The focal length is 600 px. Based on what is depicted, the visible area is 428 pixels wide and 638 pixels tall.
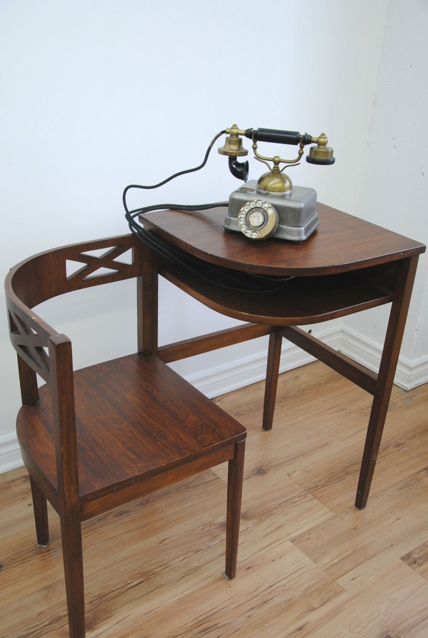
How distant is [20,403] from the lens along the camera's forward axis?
1.74 m

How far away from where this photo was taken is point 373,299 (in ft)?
4.61

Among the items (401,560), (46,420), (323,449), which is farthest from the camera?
(323,449)

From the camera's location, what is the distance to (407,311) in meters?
1.46

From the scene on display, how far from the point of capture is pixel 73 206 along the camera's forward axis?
5.35ft

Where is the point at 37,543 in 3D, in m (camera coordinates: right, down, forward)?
(-0.46, 0.58, 1.55)

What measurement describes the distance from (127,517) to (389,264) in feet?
3.17

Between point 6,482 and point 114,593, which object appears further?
point 6,482

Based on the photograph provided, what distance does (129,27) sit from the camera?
1545 mm

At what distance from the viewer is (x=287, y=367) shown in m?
2.39

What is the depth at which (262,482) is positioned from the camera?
1.80m

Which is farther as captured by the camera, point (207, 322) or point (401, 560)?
point (207, 322)

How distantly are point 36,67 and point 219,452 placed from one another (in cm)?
100

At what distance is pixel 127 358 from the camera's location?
1.54m

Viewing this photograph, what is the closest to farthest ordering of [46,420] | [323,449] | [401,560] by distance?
[46,420], [401,560], [323,449]

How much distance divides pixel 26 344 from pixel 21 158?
61 centimetres

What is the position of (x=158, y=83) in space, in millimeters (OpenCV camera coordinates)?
(-151, -642, 1647)

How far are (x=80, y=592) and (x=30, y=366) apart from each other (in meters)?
0.46

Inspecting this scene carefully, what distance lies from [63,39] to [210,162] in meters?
0.57

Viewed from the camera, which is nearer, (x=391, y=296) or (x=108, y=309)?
(x=391, y=296)

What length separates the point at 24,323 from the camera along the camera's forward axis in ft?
3.64

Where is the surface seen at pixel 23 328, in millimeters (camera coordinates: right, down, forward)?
(-349, 18, 1102)

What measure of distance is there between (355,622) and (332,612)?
0.18ft
